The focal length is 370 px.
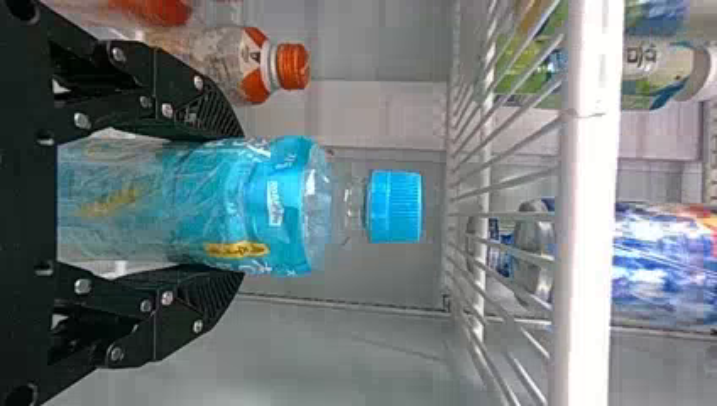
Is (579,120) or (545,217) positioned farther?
(545,217)

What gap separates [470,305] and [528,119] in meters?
0.265

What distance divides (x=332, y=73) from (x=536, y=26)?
0.343 metres

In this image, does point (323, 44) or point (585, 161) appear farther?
point (323, 44)

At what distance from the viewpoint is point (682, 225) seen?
0.480 ft

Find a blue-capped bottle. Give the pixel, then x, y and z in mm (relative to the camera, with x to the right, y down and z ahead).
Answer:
(283, 200), at (-32, 0, 145)

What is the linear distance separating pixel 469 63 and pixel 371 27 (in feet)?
0.448

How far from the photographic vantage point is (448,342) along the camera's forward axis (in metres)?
0.322

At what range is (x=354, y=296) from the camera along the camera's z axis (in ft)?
1.458

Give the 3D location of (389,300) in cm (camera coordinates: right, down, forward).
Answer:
(3.1, 11.8, 44.0)

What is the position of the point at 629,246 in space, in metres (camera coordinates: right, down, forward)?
(0.105, 0.018, 0.144)

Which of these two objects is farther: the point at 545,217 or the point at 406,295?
the point at 406,295

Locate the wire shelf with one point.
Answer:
(587,212)

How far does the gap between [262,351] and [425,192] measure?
0.867ft

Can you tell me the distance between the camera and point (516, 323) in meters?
0.172

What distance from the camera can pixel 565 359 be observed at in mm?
106

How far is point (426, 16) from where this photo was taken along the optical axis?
455mm

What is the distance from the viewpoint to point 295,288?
0.451 metres

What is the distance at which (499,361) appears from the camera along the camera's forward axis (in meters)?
0.285
